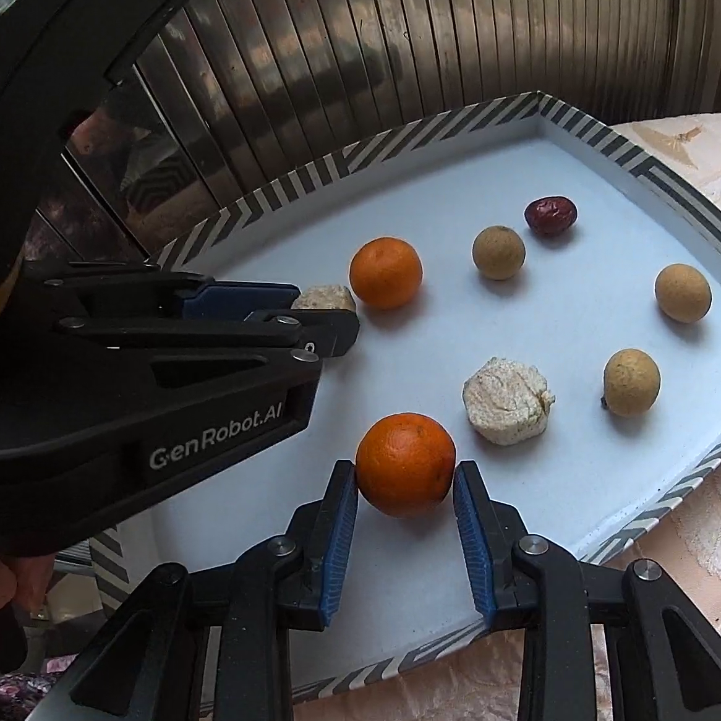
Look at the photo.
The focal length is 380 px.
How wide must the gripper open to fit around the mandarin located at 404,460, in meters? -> 0.030
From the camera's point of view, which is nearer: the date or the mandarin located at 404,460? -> mandarin
